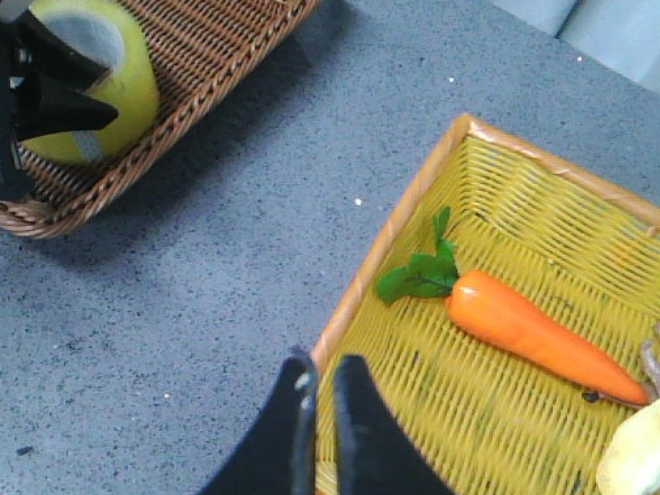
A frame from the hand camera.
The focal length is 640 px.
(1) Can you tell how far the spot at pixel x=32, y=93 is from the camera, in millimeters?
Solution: I'd estimate 346 mm.
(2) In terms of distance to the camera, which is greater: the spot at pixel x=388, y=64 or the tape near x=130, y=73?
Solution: The spot at pixel x=388, y=64 is deeper.
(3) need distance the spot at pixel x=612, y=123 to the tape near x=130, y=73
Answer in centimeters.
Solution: Estimated: 40.5 cm.
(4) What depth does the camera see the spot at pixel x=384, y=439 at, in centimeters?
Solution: Roughly 8.4 cm.
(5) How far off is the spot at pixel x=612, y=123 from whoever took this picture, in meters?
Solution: I'd say 0.565 m.
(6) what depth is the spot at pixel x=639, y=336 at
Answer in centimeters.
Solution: That's 46.1 cm.
